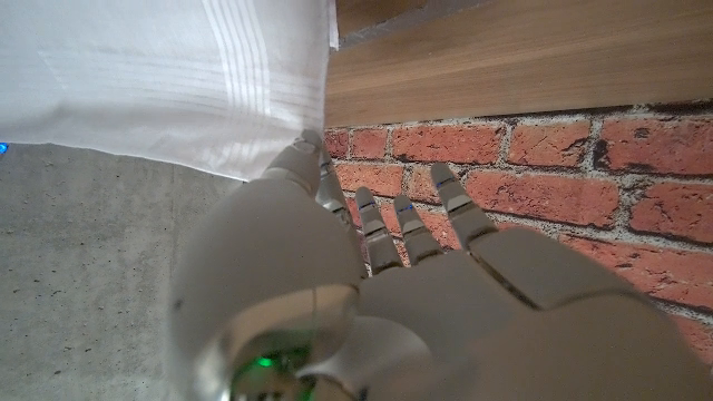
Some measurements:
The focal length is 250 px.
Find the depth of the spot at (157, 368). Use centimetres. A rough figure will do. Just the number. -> 74
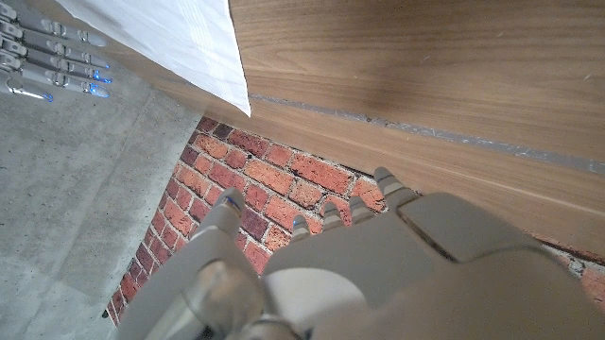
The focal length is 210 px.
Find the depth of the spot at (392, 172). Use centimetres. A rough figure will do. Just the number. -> 42
